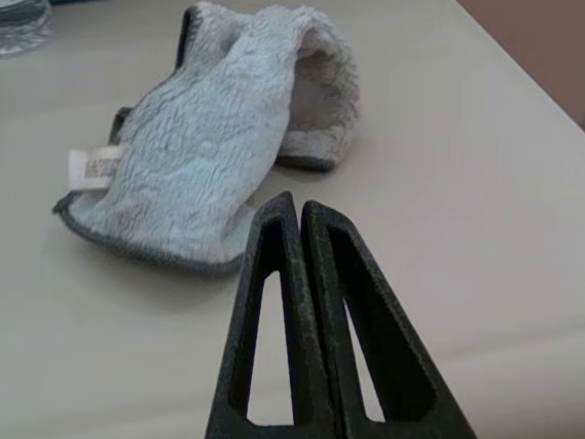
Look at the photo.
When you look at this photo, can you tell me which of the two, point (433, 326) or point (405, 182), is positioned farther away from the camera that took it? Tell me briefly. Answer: Farther: point (405, 182)
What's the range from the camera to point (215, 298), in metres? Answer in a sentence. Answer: It's roughly 0.299 meters from the lens.
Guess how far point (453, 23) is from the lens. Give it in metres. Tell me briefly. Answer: About 0.493 meters from the camera.
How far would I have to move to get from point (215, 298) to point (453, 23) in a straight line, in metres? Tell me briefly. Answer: Best guess: 0.304 meters.
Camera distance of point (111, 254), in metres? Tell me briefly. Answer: Roughly 0.320 meters.
